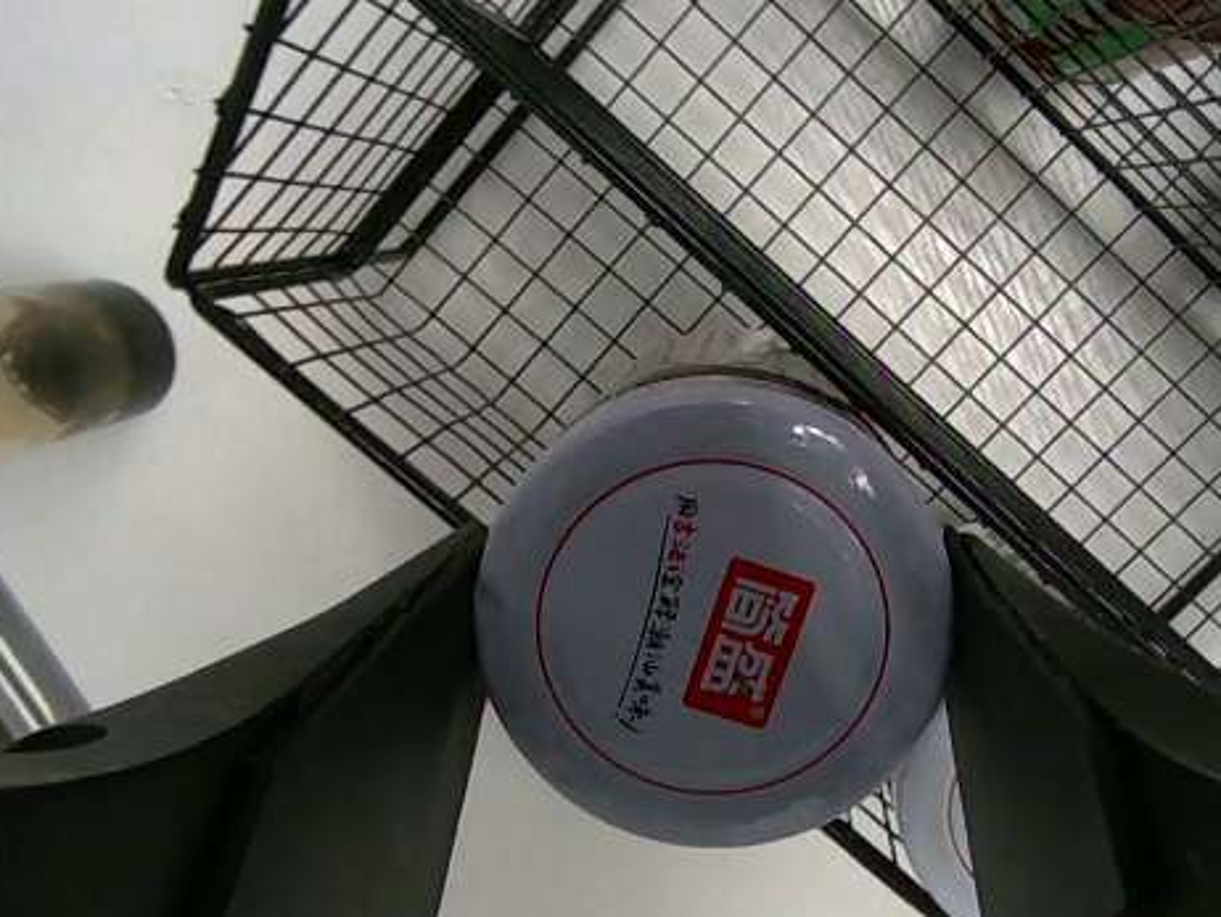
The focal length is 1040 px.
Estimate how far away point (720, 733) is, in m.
0.131
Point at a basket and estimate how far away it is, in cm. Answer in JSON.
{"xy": [614, 67], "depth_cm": 28.7}
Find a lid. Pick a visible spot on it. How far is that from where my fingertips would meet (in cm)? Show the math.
Where the fingertips would meet: at (720, 554), depth ≈ 14.9 cm
Lid: at (714, 587), depth ≈ 12.7 cm
Ahead = object depth − fingertip depth = 12.7 − 14.9 = -2.2 cm
Right of the fingertips ≈ 0.0 cm
Down from the fingertips ≈ 0.2 cm
Distance = √(ahead² + right² + down²) = √((-2.2)² + 0.0² + 0.2²) = 2.2 cm
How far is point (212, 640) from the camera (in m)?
0.329
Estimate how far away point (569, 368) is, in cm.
30.6
